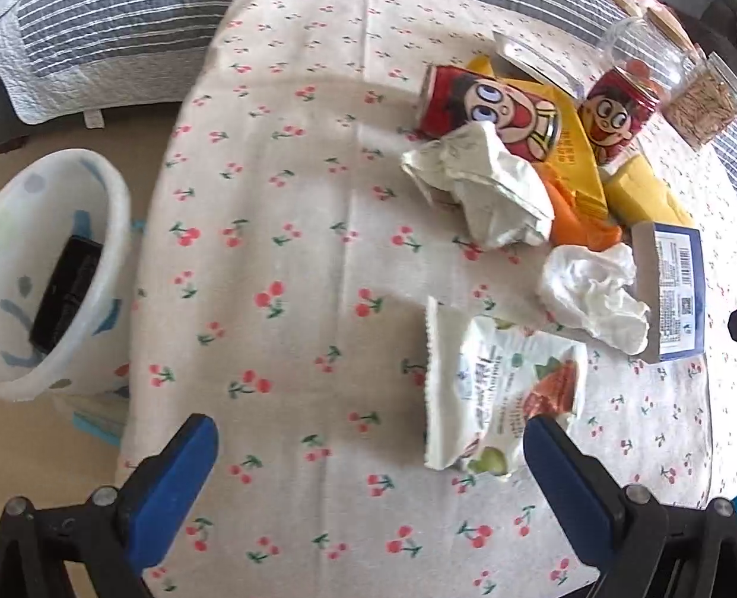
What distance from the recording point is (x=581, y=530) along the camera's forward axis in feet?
0.20

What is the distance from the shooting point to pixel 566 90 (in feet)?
0.84

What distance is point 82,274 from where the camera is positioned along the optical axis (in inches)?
11.10

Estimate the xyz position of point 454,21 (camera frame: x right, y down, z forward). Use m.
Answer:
(0.091, -0.298, 0.299)

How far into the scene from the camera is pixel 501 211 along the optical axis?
0.18 m

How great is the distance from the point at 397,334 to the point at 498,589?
0.478ft

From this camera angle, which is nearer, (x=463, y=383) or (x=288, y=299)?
(x=463, y=383)

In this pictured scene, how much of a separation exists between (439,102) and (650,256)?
0.545ft

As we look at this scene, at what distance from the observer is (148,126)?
0.57 metres

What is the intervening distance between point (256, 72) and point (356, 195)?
144 millimetres

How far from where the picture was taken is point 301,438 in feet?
0.49

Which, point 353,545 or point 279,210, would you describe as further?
point 279,210

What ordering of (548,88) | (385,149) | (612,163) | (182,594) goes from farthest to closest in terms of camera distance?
(612,163) → (548,88) → (385,149) → (182,594)

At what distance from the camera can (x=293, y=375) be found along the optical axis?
0.16m

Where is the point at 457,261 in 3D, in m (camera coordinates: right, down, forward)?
(0.048, -0.021, 0.194)

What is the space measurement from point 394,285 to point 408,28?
27.1 cm

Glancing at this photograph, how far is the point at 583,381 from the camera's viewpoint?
0.17 metres

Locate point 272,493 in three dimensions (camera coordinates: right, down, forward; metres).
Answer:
(-0.042, 0.083, 0.138)

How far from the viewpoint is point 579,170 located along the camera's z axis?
8.89 inches

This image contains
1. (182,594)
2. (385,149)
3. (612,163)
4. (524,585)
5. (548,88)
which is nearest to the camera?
(182,594)

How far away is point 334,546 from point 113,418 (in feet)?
0.98

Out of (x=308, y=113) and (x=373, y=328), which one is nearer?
(x=373, y=328)

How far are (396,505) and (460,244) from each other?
0.14m
